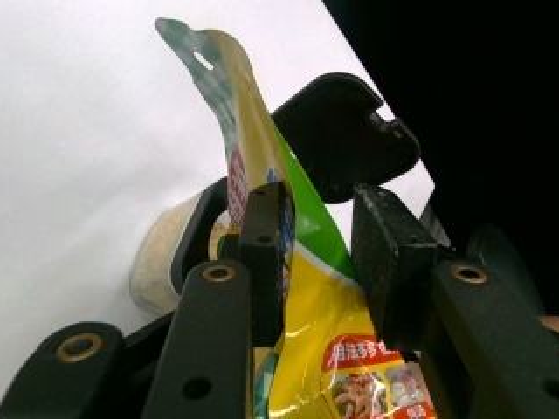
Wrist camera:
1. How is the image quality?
Slightly soft and grainy
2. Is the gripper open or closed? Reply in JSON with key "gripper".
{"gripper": "open"}
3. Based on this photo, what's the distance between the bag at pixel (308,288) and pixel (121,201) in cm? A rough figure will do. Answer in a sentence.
As the crow flies, the bag at pixel (308,288) to pixel (121,201) is 19cm.
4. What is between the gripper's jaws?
A colourful plastic packet is between the jaws.
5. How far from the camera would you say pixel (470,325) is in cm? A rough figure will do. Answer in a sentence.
The camera is separated from pixel (470,325) by 6cm.
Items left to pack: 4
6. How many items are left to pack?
There are 4 items left to pack.
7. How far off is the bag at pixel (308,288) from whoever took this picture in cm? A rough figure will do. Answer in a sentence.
The z-distance from the camera to the bag at pixel (308,288) is 10cm.
